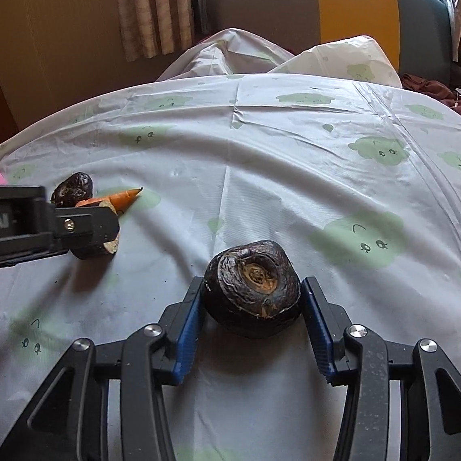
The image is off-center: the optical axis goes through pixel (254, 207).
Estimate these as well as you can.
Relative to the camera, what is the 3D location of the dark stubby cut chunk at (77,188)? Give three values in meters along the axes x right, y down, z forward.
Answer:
(-0.144, -0.024, 0.165)
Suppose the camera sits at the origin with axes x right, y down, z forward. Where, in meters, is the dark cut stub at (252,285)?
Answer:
(-0.001, 0.028, 0.103)
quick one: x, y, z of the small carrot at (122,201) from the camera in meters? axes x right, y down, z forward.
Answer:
(-0.099, -0.013, 0.168)
